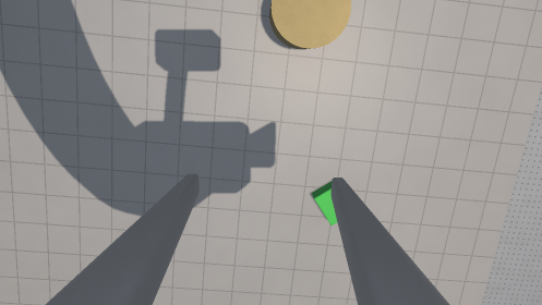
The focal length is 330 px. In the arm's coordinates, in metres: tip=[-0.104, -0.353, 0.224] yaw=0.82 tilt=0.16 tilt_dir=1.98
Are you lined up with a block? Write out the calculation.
Block: pixel (325, 202)
Going straight down, the gripper lands at: (262, 123)
Gap right in the picture ~ 0.057 m
Gap up in the picture ~ -0.070 m
Picture right, in the arm's axes = (cos(yaw), sin(yaw)) = (cos(0.82), sin(0.82)) = (0.682, 0.731)
Picture up, in the arm's axes = (-sin(yaw), cos(yaw)) = (-0.731, 0.682)
Move = gap right * picture right + gap up * picture up = 0.057 * (0.682, 0.731) + (-0.070) * (-0.731, 0.682) = (0.090, -0.006) m
Target = tip + move = (-0.104, -0.353) + (0.090, -0.006) = (-0.014, -0.359) m
Length of the move = sqrt(0.090**2 + (-0.006)**2) = 0.090 m
Lined up (within 0.02 m)? 0.090 >= 0.02, so no
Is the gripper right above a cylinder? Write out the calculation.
Cylinder: pixel (310, 7)
Going straight down, the gripper lands at: (262, 123)
Gap right in the picture ~ 0.033 m
Gap up in the picture ~ 0.094 m
Picture right, in the arm's axes = (cos(yaw), sin(yaw)) = (cos(0.82), sin(0.82)) = (0.682, 0.731)
Picture up, in the arm's axes = (-sin(yaw), cos(yaw)) = (-0.731, 0.682)
Move = gap right * picture right + gap up * picture up = 0.033 * (0.682, 0.731) + 0.094 * (-0.731, 0.682) = (-0.046, 0.088) m
Target = tip + move = (-0.104, -0.353) + (-0.046, 0.088) = (-0.150, -0.265) m
Length of the move = sqrt((-0.046)**2 + 0.088**2) = 0.099 m
Lined up (within 0.02 m)? 0.099 >= 0.02, so no
